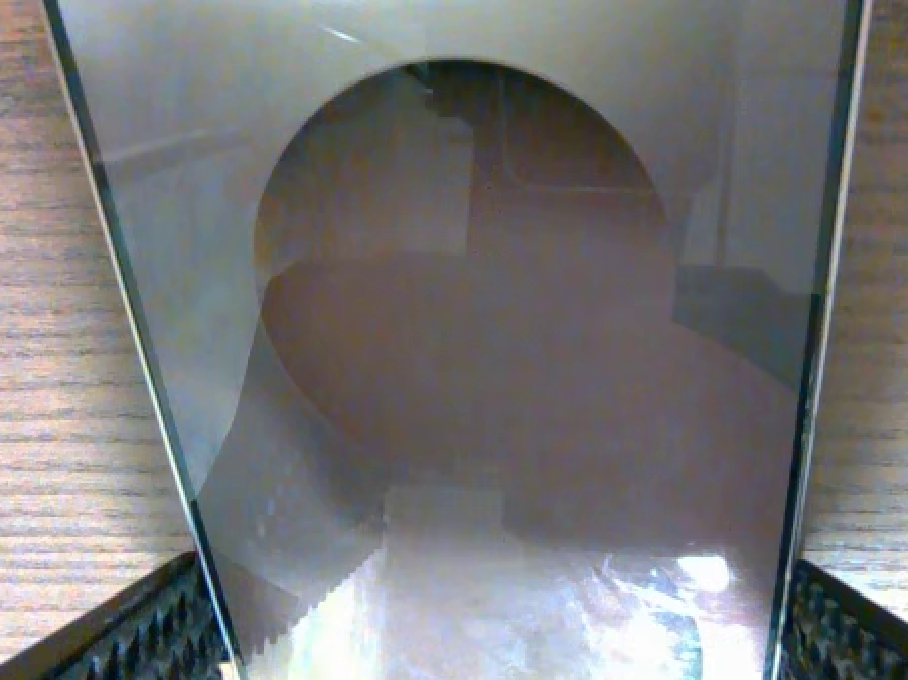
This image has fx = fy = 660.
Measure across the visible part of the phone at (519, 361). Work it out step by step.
True size: about 8.7 cm
Edges: (141, 361), (820, 361)
Apparent size = 820 - 141 = 679 px
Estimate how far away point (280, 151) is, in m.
0.07
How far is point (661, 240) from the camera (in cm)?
7.7
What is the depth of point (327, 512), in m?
0.09
